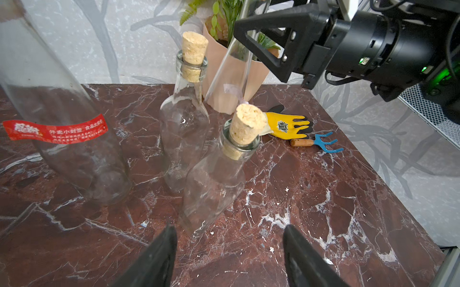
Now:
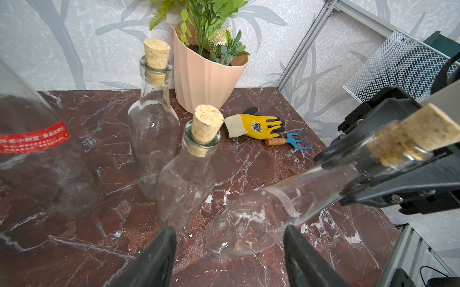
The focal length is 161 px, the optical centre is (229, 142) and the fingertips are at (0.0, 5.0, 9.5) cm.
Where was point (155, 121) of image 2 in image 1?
[186, 117]
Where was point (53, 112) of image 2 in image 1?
[93, 105]
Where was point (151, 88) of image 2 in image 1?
[186, 83]
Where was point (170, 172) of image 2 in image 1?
[201, 171]
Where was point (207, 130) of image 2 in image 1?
[249, 132]
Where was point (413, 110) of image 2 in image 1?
out of view
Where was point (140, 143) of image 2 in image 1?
[169, 138]
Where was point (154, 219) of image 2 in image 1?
[178, 213]
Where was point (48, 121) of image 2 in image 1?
[89, 113]
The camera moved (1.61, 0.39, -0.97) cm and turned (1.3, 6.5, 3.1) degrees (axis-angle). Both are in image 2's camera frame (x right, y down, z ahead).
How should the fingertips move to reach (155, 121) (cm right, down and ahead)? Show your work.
Same point in image 1: (186, 117)
Lens distortion: small
With the camera's turn undone = (186, 117) rotated by (-1.3, -6.5, -3.1) degrees = (165, 123)
Parallax in x = 165 - 155 = 10 px
Pixels from centre = 165 - 229 = -64 px
Depth = (focal length · move right - pixels from centre · move ahead) / parallax = (161 · 1.61 - (-64) · (-0.97)) / 10 = (259.21 - 62.08) / 10 = 197.13 / 10 = 19.7 cm
Right of the camera = (x - centre x) · depth / focal length = (155 - 229) · 19.7 / 161 = -9.1 cm
Down from the camera = (y - centre y) · depth / focal length = (121 - 142) · 19.7 / 161 = -2.6 cm
From the fingertips = (right, down, depth) - fingertips = (-9.1, -2.6, 19.7) - (0.0, 5.0, 9.5) = (-9.1, -7.6, 10.2) cm
Would the fingertips close on that exact spot? no
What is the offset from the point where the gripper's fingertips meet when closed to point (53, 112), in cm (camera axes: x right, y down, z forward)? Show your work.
Same point in image 1: (93, 105)
Lens distortion: small
With the camera's turn undone = (93, 105) rotated by (-1.3, -6.5, -3.1) degrees = (57, 114)
Parallax in x = 57 - 53 = 4 px, too small to triangulate
Depth by eye ≈ 16.6 cm
Right of the camera ≈ -18.1 cm
Down from the camera ≈ -2.9 cm
From the fingertips = (right, down, depth) - fingertips = (-18.1, -2.9, 16.6) - (0.0, 5.0, 9.5) = (-18.1, -7.9, 7.1) cm
Would the fingertips close on that exact spot? no
